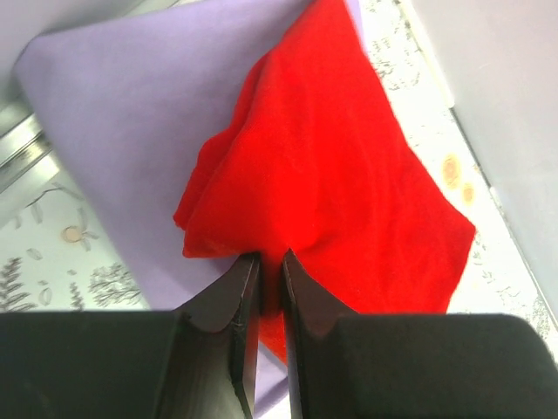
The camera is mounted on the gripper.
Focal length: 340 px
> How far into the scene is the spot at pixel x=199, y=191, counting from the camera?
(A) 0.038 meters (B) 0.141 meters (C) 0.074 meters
(B)
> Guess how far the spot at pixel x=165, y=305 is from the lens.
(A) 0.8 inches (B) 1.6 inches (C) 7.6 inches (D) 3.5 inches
(C)
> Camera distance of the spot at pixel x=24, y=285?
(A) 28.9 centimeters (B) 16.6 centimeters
(B)
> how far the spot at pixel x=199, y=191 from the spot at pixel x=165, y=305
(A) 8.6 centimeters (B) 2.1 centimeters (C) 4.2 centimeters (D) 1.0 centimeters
(A)
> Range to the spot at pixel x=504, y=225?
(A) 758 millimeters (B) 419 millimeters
(B)
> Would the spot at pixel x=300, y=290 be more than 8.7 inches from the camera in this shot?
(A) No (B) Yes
(A)
